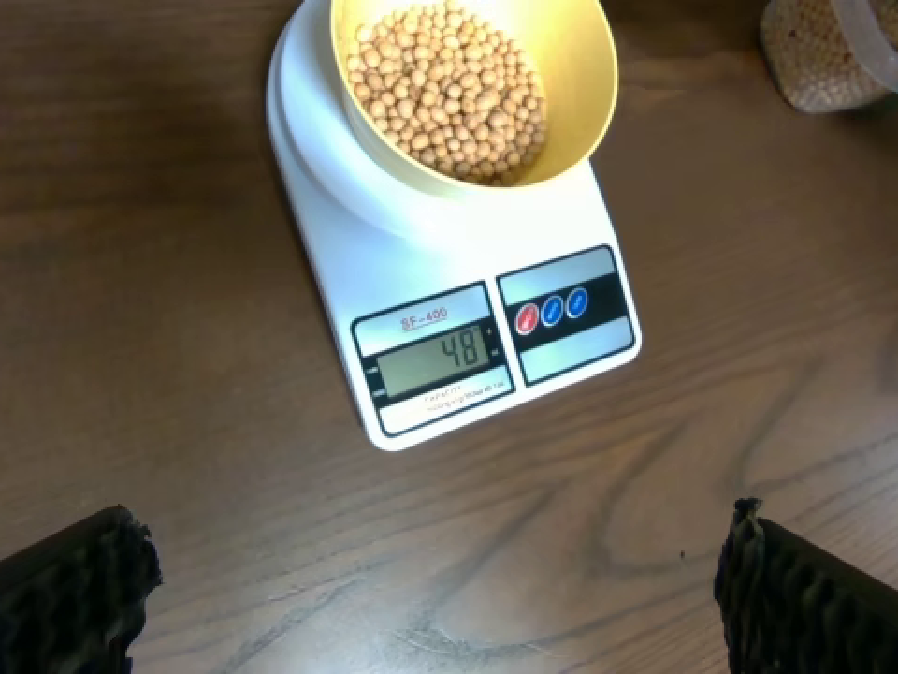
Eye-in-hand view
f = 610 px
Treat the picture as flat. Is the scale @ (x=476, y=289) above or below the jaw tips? Above
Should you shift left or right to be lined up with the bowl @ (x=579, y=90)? right
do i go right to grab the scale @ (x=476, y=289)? Yep
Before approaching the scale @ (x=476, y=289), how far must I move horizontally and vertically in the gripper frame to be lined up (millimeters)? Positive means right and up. +16, -33
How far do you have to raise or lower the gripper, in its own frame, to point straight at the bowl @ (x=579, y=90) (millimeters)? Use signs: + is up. +52
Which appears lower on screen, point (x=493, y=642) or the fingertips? Point (x=493, y=642)
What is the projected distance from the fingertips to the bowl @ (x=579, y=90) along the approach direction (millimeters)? 217
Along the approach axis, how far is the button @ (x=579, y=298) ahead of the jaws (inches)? 8
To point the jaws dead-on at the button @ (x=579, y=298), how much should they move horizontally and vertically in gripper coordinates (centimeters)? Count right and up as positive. +7, -4
